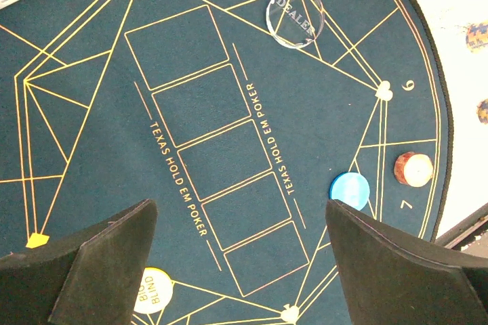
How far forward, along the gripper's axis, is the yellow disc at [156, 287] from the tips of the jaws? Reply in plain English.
0.7 inches forward.
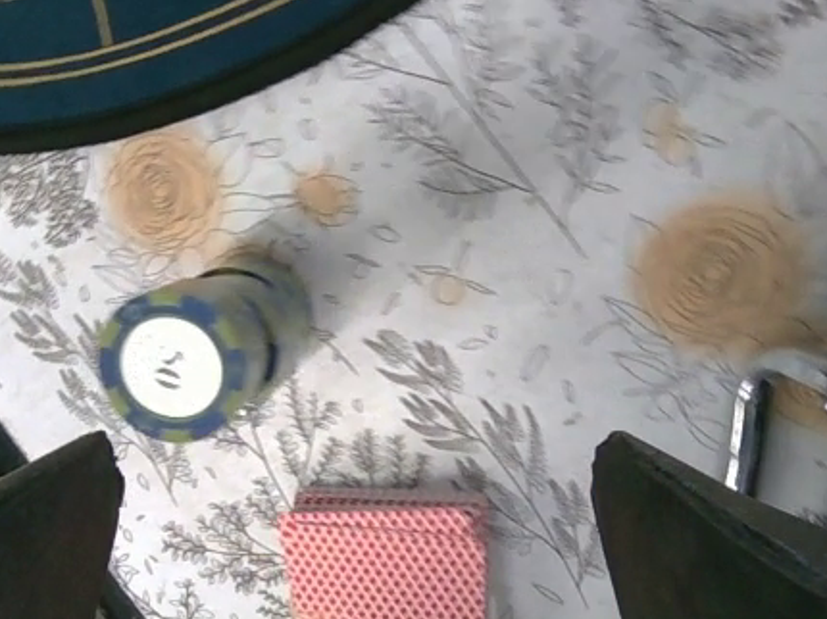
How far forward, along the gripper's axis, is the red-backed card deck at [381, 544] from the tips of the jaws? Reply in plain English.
1.5 inches forward.
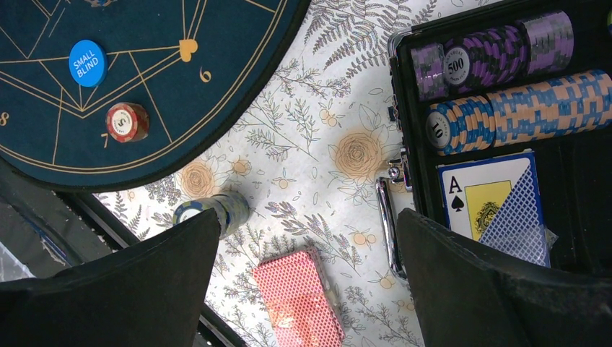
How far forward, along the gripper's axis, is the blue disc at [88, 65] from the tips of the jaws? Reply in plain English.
9.1 inches forward.
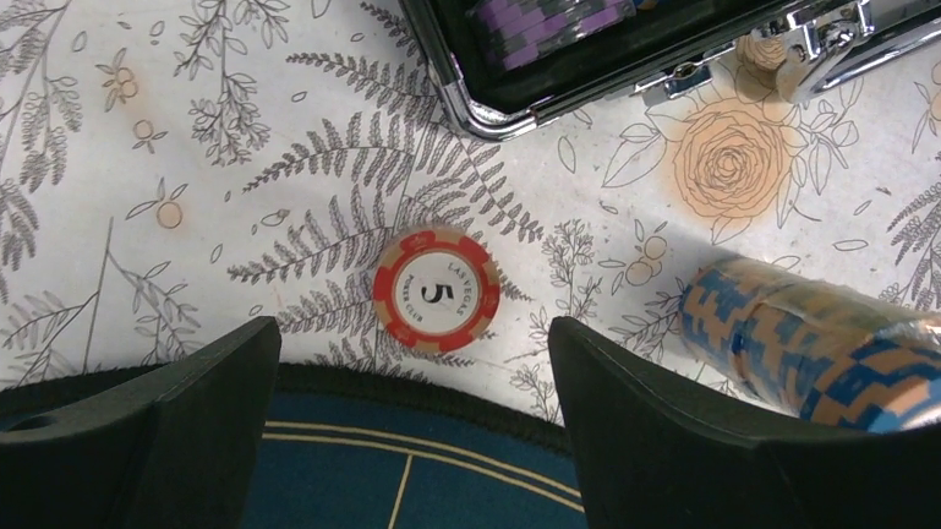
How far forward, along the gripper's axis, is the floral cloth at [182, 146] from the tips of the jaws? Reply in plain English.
2.0 inches forward.
